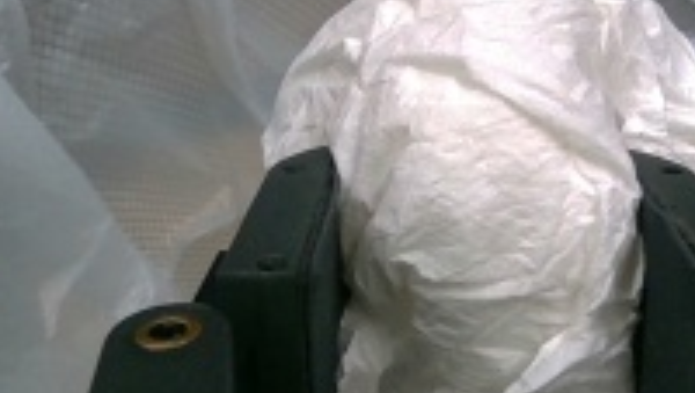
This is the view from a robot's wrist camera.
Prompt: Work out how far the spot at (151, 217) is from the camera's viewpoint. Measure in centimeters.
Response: Somewhere near 24.2 cm.

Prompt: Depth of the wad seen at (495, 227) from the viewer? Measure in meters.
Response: 0.087 m or so.

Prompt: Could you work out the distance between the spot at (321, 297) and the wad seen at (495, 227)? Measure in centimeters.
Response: My estimate is 2.2 cm.

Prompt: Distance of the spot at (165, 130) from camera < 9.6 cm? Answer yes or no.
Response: No

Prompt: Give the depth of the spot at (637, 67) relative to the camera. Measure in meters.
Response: 0.112 m or so.

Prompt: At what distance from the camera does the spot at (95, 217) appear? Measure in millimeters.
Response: Roughly 191 mm from the viewpoint.

